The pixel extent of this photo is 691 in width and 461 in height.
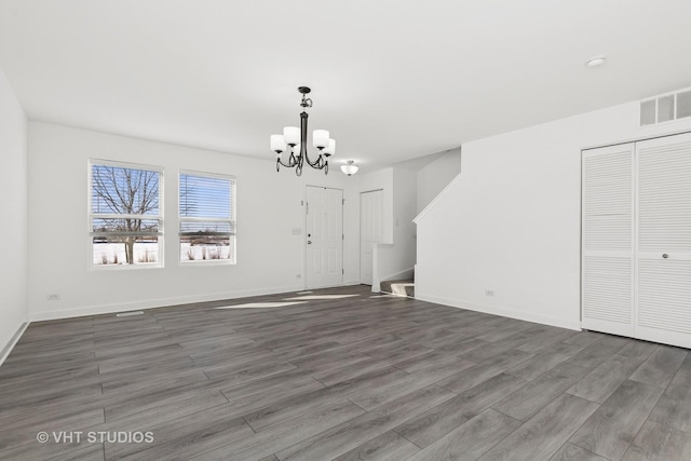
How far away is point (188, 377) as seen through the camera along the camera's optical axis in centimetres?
270

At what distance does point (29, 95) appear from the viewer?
3.59 meters

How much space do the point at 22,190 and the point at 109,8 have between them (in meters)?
3.20

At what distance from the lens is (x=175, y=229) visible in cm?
552

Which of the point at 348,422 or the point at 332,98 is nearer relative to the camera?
the point at 348,422

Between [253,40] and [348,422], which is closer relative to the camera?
[348,422]

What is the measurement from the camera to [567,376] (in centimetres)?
273

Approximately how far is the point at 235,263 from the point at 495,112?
4.91 meters

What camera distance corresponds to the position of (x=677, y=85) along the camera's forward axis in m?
3.33

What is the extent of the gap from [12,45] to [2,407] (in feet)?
8.98

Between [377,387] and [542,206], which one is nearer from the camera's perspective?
[377,387]

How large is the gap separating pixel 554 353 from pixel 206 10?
13.7 feet

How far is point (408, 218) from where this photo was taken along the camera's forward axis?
7582 millimetres

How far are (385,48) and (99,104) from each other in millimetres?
3409

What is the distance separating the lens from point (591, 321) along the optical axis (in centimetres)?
402

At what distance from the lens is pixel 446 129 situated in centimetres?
468

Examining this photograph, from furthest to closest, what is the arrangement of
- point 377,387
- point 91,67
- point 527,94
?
1. point 527,94
2. point 91,67
3. point 377,387

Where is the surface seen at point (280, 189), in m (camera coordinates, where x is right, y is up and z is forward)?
(-1.35, 0.85, 6.77)

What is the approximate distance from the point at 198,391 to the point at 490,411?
6.84ft

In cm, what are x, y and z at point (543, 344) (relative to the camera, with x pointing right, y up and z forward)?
(213, -123, 352)

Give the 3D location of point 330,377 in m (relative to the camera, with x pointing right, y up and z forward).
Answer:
(-0.12, -1.21, 2.69)

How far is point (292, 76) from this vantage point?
10.3 feet

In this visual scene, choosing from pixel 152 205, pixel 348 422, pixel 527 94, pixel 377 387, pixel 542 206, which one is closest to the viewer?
pixel 348 422
